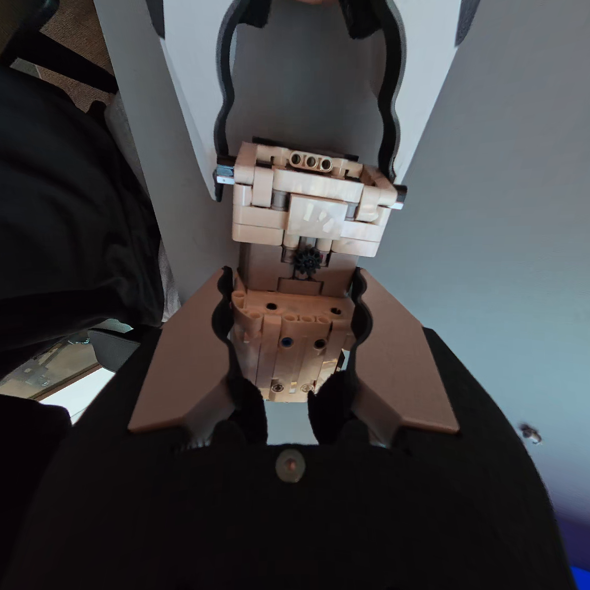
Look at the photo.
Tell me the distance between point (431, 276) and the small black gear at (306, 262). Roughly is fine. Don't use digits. one hundred eight millimetres
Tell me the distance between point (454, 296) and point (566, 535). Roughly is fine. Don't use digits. two hundred twelve millimetres
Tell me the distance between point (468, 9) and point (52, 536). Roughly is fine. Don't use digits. one hundred seventy-seven millimetres
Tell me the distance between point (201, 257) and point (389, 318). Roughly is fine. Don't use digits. two hundred sixteen millimetres
